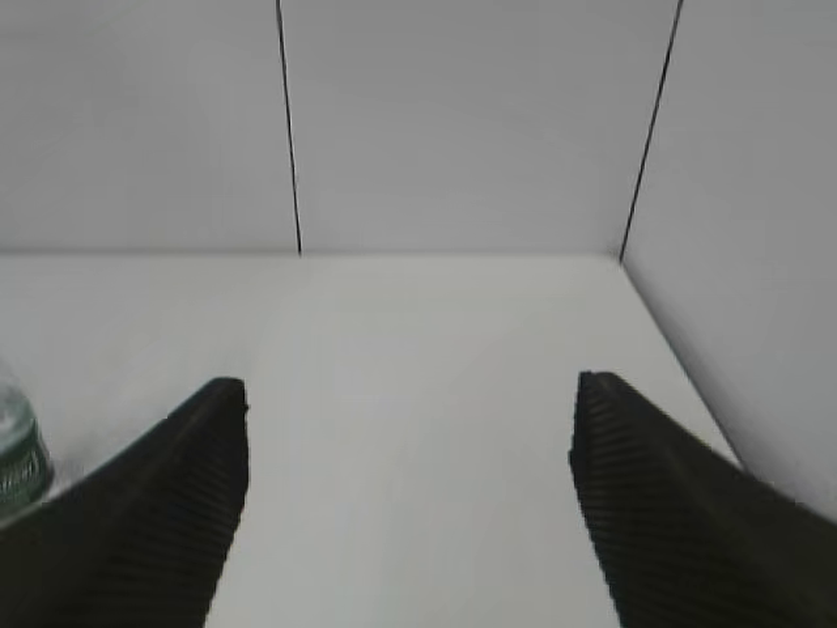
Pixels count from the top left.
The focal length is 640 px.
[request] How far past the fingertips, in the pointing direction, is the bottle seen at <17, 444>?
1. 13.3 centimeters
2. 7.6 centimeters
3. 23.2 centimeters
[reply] 3
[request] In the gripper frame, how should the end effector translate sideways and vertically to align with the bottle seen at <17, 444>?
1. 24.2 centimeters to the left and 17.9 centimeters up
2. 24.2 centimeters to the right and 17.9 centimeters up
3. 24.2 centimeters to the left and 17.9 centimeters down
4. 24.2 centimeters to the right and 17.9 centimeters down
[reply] 3
